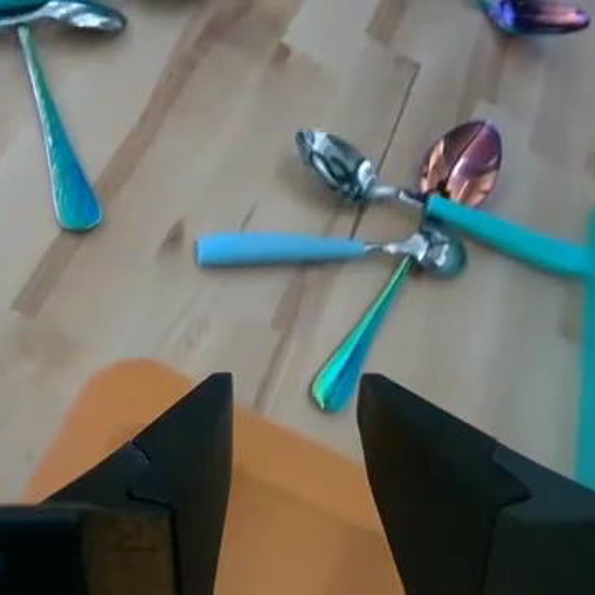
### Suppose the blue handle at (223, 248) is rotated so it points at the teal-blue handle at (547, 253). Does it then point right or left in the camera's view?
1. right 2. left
1

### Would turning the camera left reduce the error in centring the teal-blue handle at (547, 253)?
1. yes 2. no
2

